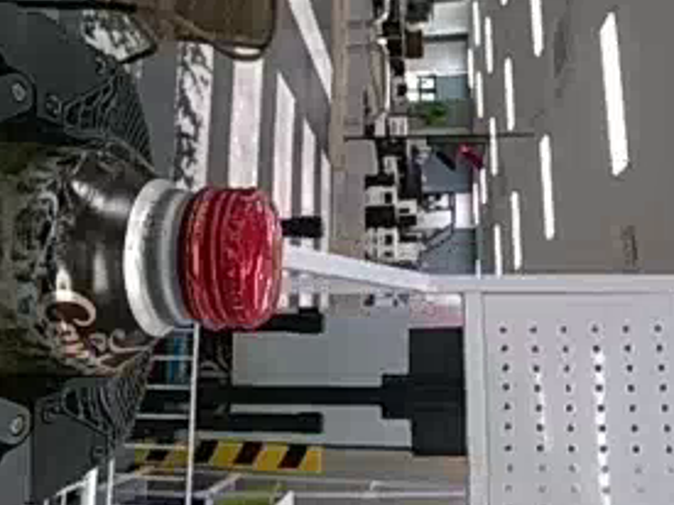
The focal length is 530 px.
How far into the scene is point (258, 77), counting from the camera?
It's roughly 4.01 m from the lens.
the depth at point (513, 452)?
Its depth is about 0.43 m.
Give the 3D distance separating point (665, 256) and point (197, 148).
Straight line: 2.95 m.
Could you estimate how far point (165, 104) is from the camera?
Looks like 2.60 m.
